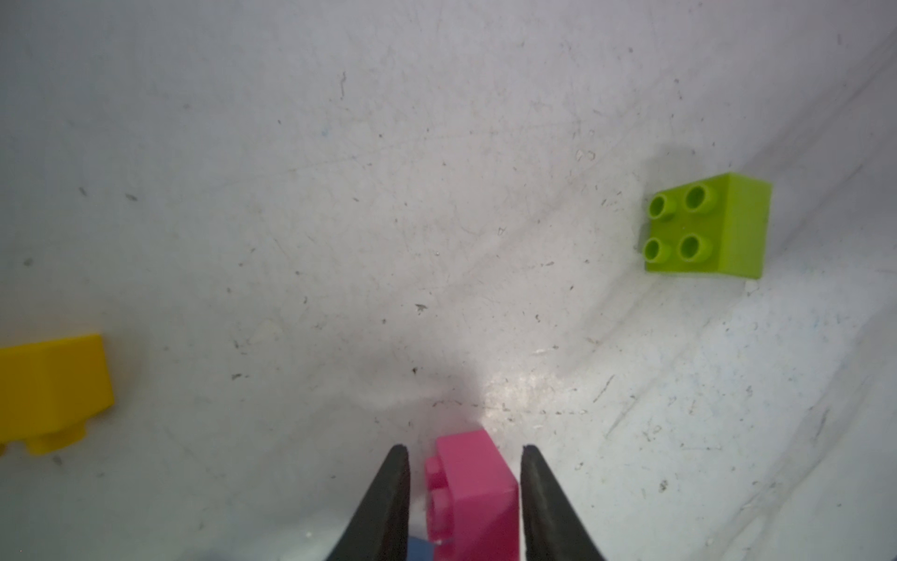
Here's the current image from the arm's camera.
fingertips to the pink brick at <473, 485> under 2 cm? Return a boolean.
True

